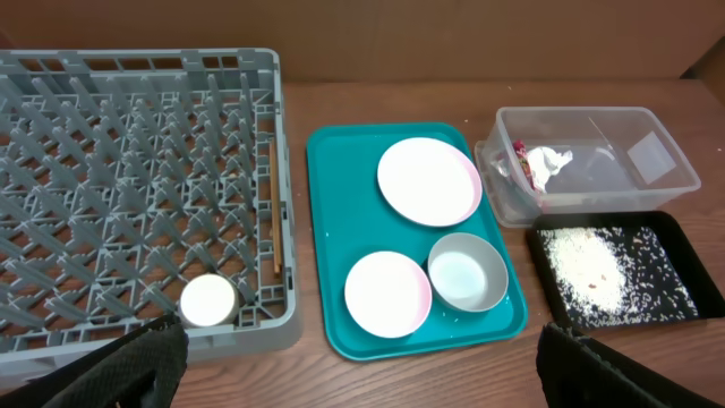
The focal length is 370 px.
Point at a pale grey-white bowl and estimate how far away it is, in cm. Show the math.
Position in the image: (467, 265)
Edge pixels: (468, 234), (468, 311)
Size in pixels = 311 - 234 = 77 px
Physical size: about 11.7 cm
Distance = focal length * physical size / size in pixels = 370 * 11.7 / 77 = 56.2 cm
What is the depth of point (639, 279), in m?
0.61
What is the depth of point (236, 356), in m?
0.48
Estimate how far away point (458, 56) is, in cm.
76.6
